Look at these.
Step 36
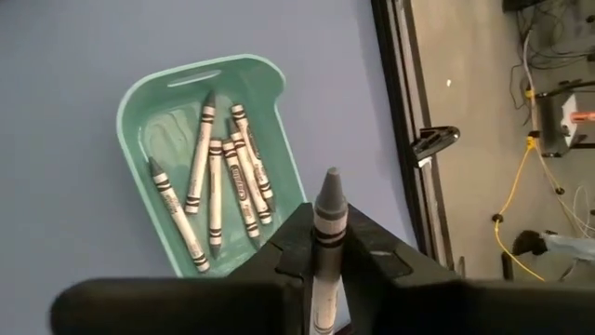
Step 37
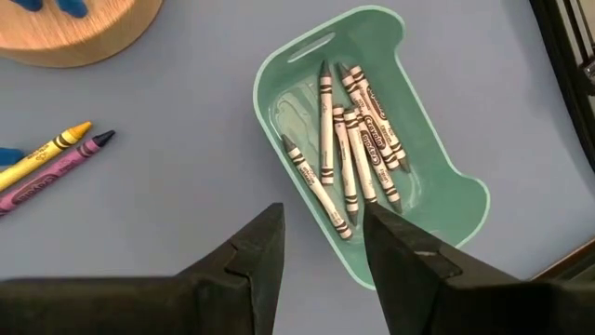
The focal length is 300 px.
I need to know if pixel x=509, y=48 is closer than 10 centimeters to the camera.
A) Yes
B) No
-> B)
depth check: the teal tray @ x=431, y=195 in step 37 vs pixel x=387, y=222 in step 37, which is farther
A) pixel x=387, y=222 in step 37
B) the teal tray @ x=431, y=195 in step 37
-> B)
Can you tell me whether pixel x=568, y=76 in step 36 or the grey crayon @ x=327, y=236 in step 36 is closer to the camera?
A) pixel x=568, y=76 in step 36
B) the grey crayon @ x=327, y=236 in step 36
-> B)
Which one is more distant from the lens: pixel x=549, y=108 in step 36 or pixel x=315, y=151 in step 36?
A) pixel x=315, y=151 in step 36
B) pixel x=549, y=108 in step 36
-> B)
